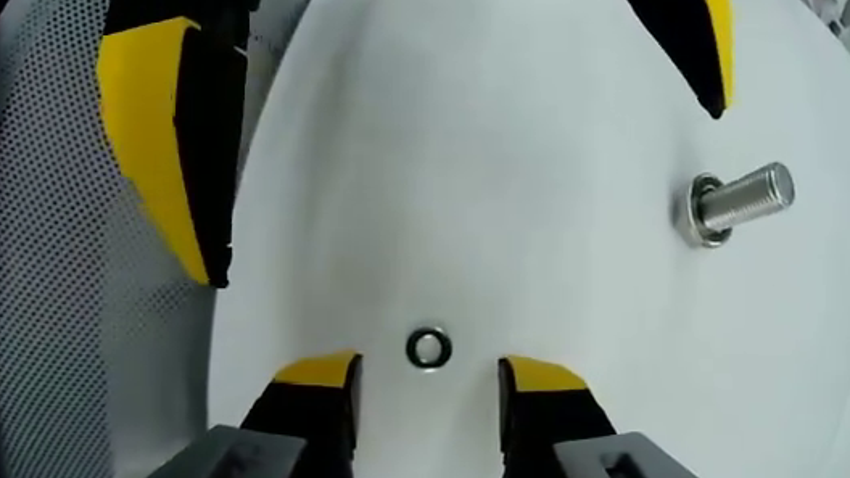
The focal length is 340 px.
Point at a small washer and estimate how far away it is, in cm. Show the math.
Pixel: (430, 346)
Edges: (404, 348), (451, 348)
Size in pixels = 451 - 404 = 47 px
Physical size ≈ 2.0 cm
Distance from the camera = focal length × physical size / size in pixels = 340 × 2.0 / 47 = 14.5 cm
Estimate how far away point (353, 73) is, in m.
0.17
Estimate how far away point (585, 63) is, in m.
0.16
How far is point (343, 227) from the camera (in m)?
0.15
